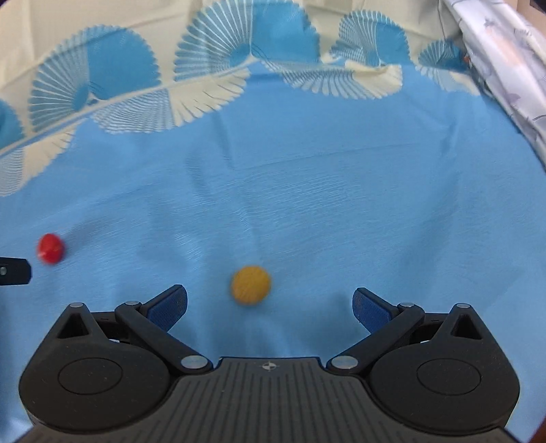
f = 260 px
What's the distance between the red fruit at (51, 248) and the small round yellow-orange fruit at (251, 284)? 194 millimetres.
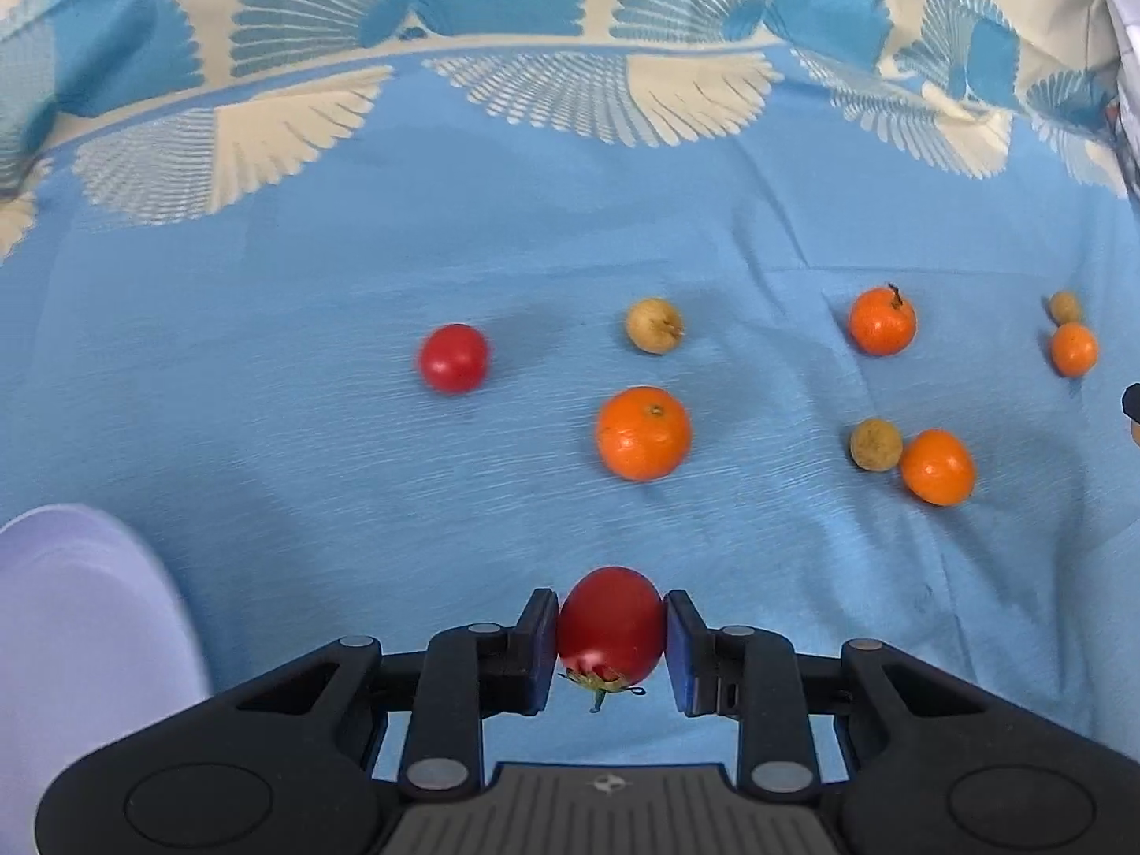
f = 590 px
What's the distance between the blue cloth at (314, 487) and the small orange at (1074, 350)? 455 millimetres.
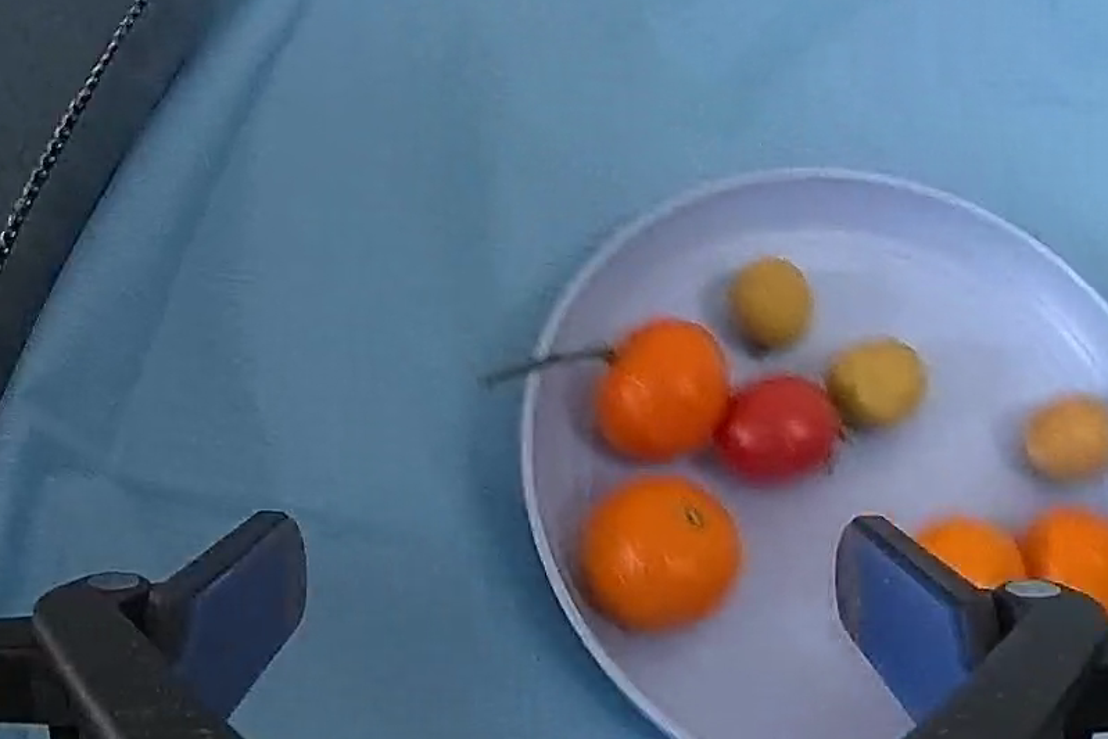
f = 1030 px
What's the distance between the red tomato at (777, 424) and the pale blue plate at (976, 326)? 89 millimetres.
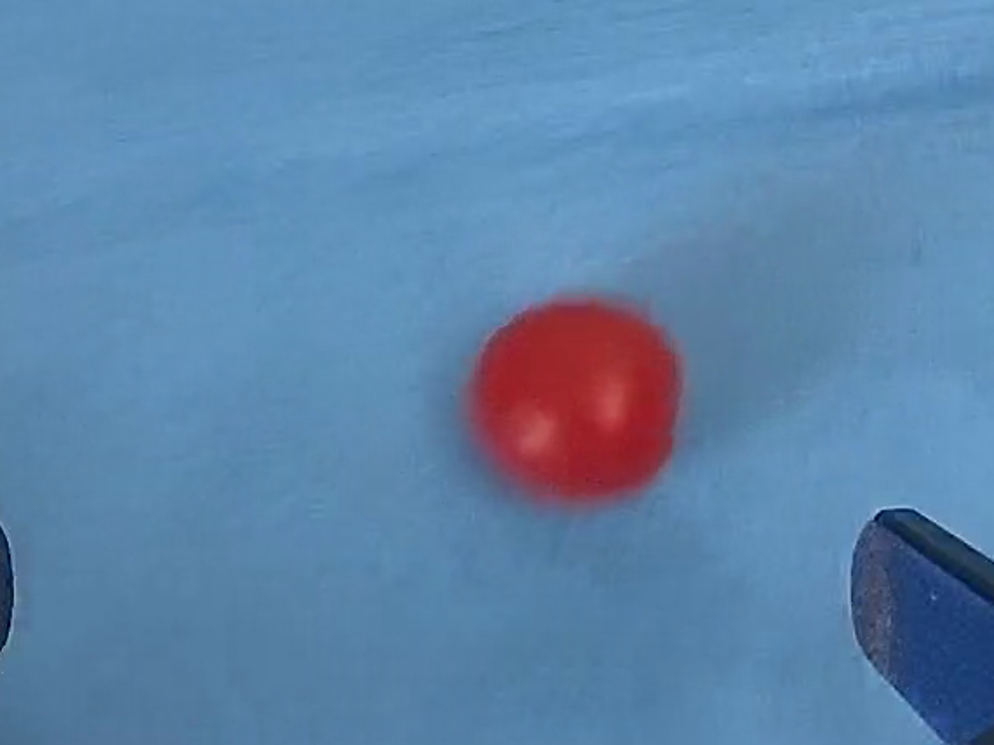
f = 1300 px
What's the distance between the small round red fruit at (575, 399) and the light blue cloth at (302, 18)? 93 millimetres.
